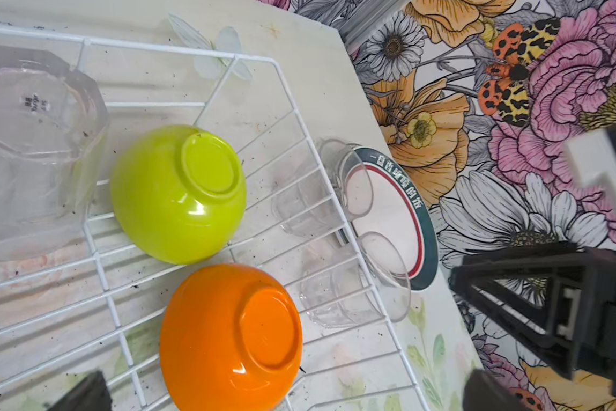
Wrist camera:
[request] need distance the orange bowl at (232, 324) to the lime-green bowl at (178, 177)
[reply] Measured in 3D, the distance from the orange bowl at (232, 324) to the lime-green bowl at (178, 177) is 10.2 centimetres.
[request] Would the lime-green bowl at (178, 177) make it through a 20 centimetres-wide passage?
[reply] yes
